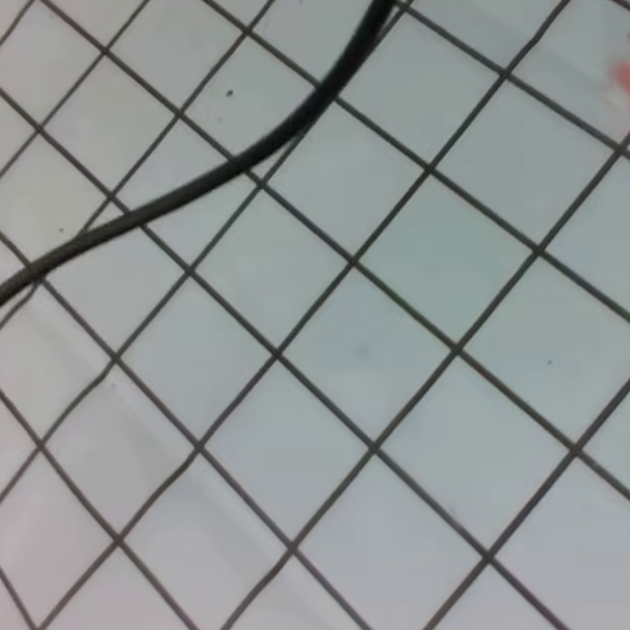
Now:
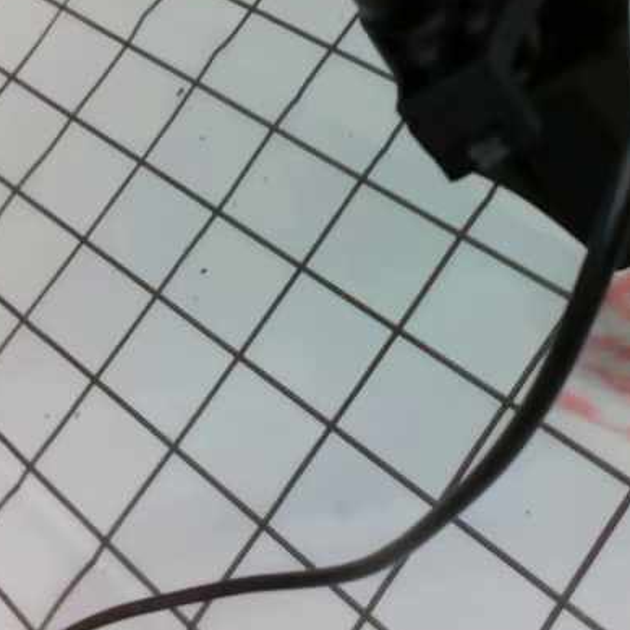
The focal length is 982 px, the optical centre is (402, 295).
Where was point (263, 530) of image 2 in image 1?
[276, 359]
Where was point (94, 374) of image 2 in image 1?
[111, 192]
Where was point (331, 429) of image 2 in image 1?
[352, 265]
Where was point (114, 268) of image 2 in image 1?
[136, 83]
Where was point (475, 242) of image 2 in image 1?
[520, 83]
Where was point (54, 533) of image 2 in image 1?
[64, 346]
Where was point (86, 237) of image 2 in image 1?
[109, 48]
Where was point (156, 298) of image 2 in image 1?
[179, 118]
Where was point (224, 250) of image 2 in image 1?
[253, 73]
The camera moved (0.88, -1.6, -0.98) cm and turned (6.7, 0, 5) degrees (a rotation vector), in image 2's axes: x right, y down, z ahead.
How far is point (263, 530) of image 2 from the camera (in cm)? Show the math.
Match in image 1: (276, 359)
Lens distortion: small
With the camera's turn undone = (276, 359) rotated by (-6.7, 0, -5) degrees = (285, 487)
Shift in y = 487 − 530 = -43 px
Pixels from centre = 487 − 295 = 192 px
Depth = (focal length × move down − pixels from centre × move ahead) / shift = (982 × (-1.6) − 192 × (-0.98)) / (-43) = (-1571.2 − (-188.16)) / (-43) = -1383.04 / (-43) = 32.2 cm
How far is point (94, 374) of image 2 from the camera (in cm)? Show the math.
Match in image 1: (111, 192)
Lens distortion: small
With the camera's turn undone = (111, 192) rotated by (-6.7, 0, -5) degrees = (109, 333)
Shift in y = 333 − 374 = -41 px
Pixels from centre = 333 − 295 = 38 px
Depth = (focal length × move down − pixels from centre × move ahead) / shift = (982 × (-1.6) − 38 × (-0.98)) / (-41) = (-1571.2 − (-37.24)) / (-41) = -1533.96 / (-41) = 37.4 cm
